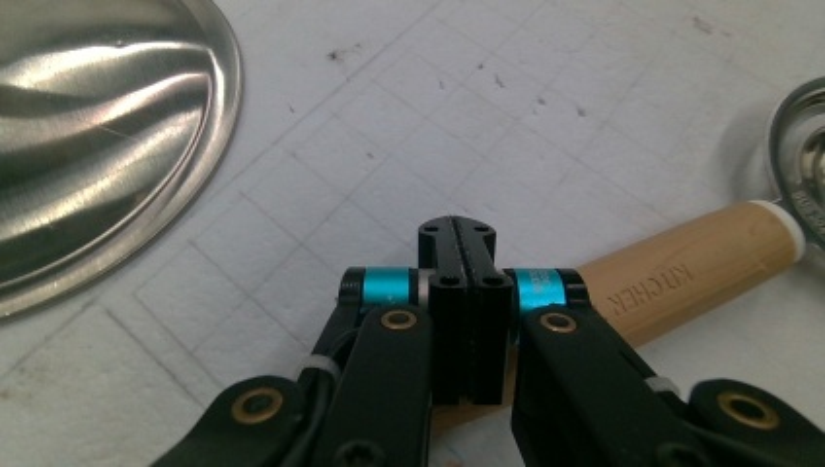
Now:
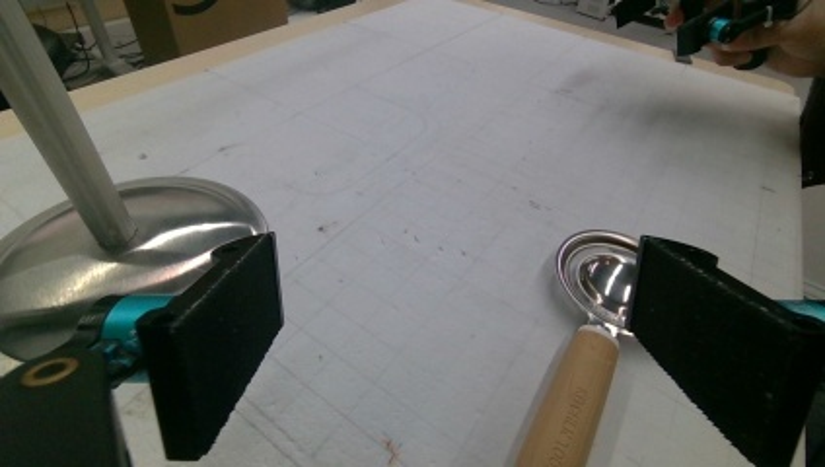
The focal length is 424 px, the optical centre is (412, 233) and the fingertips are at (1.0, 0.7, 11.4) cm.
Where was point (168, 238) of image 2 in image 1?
[56, 68]
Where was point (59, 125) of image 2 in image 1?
out of view
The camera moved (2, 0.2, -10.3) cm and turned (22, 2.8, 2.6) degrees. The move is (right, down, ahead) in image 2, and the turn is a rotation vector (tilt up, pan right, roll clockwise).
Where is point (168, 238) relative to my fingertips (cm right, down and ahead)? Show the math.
Match in image 1: (56, 68)
Lens distortion: small
Without the rotation = (56, 68) rotated by (-22, -2.8, -2.6) degrees = (40, 251)
Disparity in x = 40 - 168 = -128 px
Pixels from centre = 40 - 412 = -372 px
Depth = (focal length × move right - pixels from centre × move ahead) / disparity = (424 × 2 - (-372) × (-10.3)) / (-128) = (848 - 3831.6) / (-128) = -2983.6 / (-128) = 23.3 cm
Right of the camera ≈ -13.6 cm
Down from the camera ≈ 0.3 cm
From the fingertips = (right, down, depth) - fingertips = (-13.6, 0.3, 23.3) - (1.0, 0.7, 11.4) = (-14.6, -0.4, 11.9) cm
Is that point where the fingertips would close? no
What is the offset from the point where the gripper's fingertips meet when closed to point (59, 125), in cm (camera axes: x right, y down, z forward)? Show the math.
Match in image 1: out of view, so can't triangulate
Depth by eye ≈ 17.7 cm
Right of the camera ≈ -14.9 cm
Down from the camera ≈ -4.6 cm
From the fingertips = (right, down, depth) - fingertips = (-14.9, -4.6, 17.7) - (1.0, 0.7, 11.4) = (-15.9, -5.3, 6.3) cm
Is that point where the fingertips would close? no
